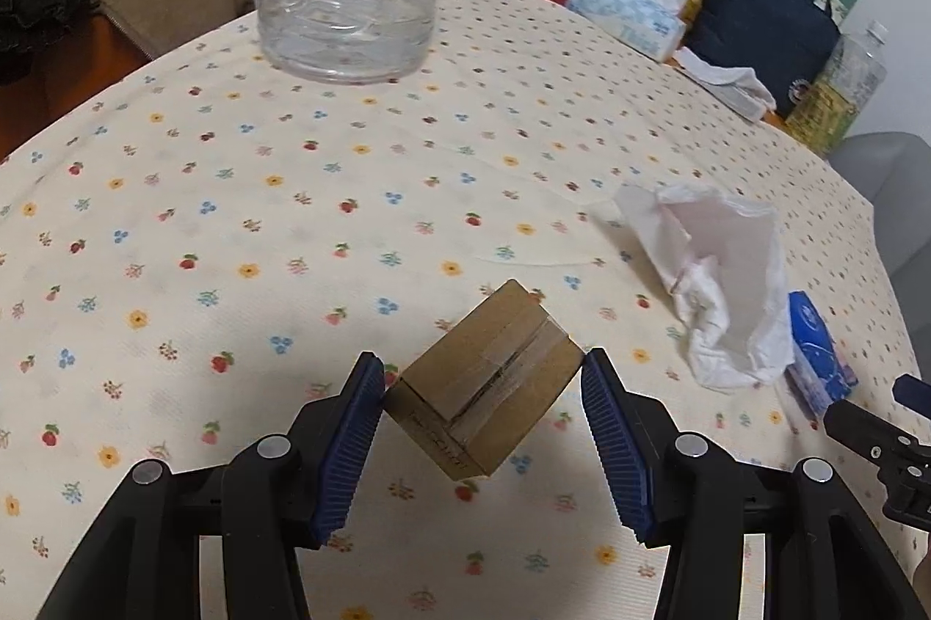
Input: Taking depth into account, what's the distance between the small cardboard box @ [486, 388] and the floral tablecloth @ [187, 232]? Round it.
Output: 5in
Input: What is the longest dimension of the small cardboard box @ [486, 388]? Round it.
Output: 2in
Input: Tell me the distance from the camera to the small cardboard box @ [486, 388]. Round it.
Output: 4in
